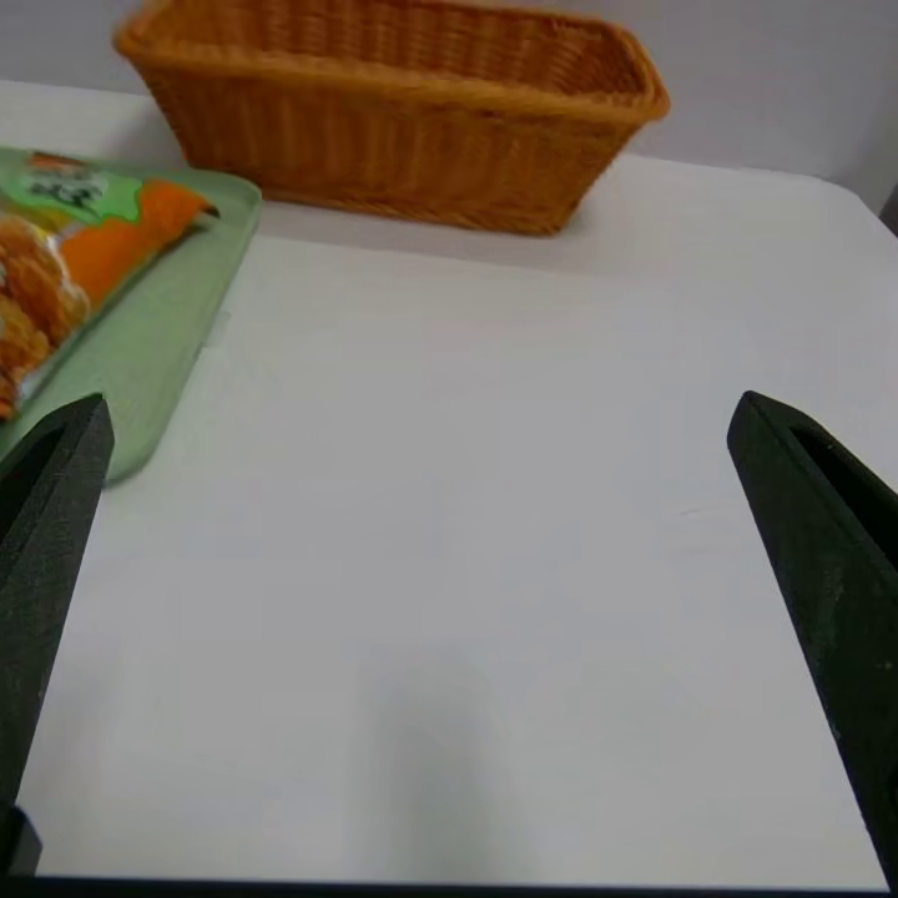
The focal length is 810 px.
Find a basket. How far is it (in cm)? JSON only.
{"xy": [427, 110], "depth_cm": 40.7}
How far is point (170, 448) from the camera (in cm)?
30.7
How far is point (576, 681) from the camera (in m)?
0.243
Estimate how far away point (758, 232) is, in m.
0.503
